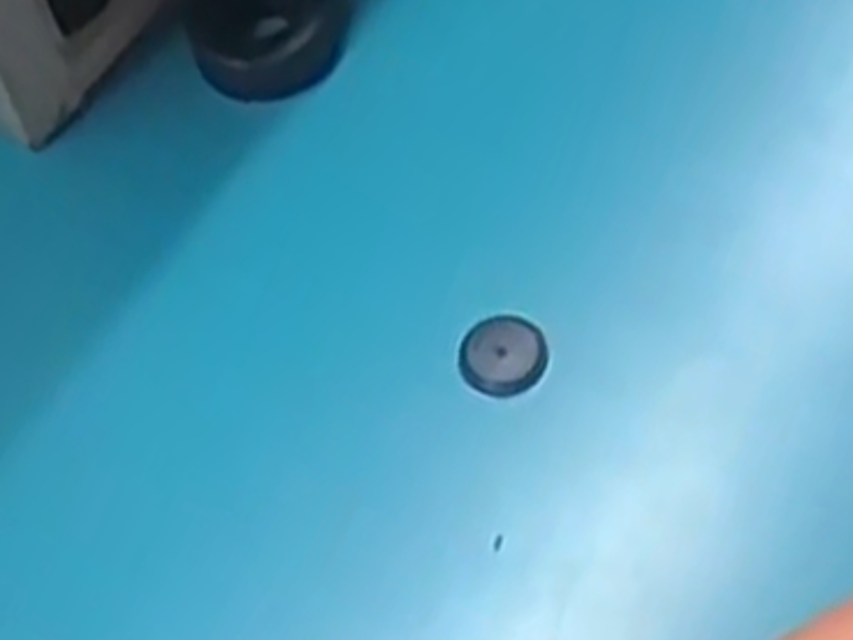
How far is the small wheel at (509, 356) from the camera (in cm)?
41.1
